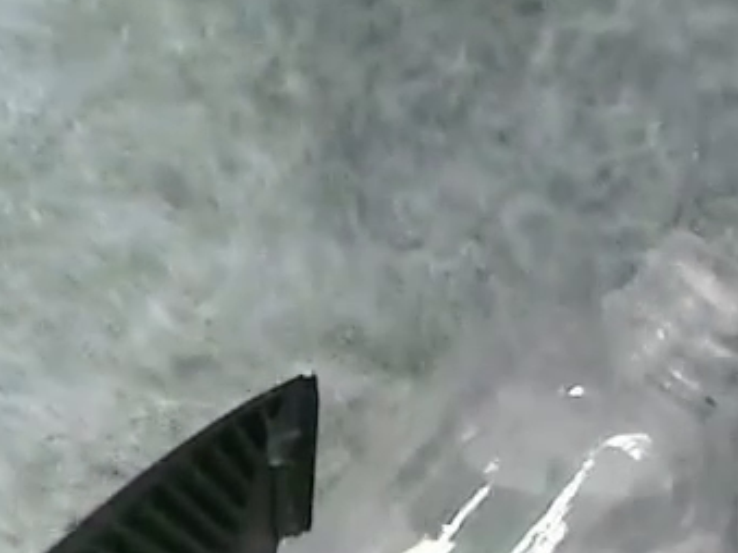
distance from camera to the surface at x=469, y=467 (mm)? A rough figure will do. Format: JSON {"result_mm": 153}
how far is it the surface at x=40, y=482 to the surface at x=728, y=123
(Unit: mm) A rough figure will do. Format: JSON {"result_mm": 118}
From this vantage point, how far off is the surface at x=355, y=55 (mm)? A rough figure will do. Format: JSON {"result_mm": 126}
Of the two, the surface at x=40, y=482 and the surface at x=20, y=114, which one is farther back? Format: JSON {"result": "surface at x=40, y=482"}
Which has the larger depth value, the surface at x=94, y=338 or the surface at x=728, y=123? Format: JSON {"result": "surface at x=94, y=338"}
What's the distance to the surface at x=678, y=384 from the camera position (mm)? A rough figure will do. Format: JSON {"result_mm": 144}
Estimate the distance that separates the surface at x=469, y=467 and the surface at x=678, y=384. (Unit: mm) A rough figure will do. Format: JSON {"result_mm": 34}
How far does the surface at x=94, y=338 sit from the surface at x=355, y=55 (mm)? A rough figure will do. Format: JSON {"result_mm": 59}
